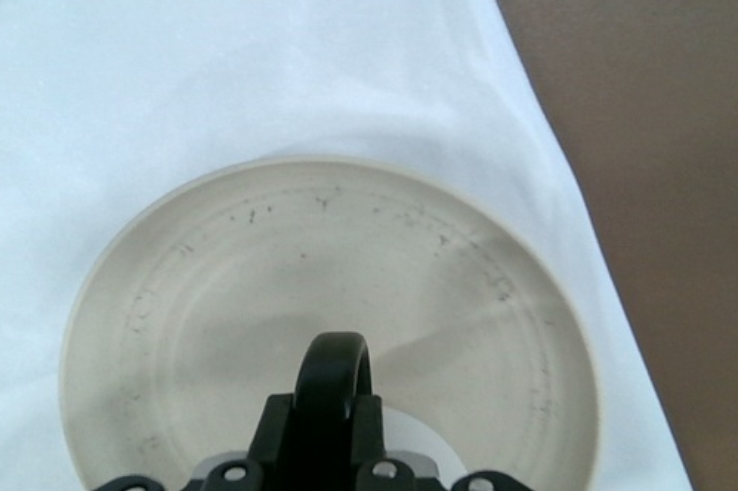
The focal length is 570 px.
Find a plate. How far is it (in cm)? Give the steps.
Position in the image: (198, 312)
Opposite edges: (71, 316), (583, 340)
Apparent span = √((583 - 71)² + (340 - 316)²) = 513 px
True span ≈ 23.1 cm
Distance = focal length × true span / apparent span = 570 × 23.1 / 513 = 25.7 cm
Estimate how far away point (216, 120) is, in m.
0.243
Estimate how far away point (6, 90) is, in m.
0.249
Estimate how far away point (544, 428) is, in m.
0.253
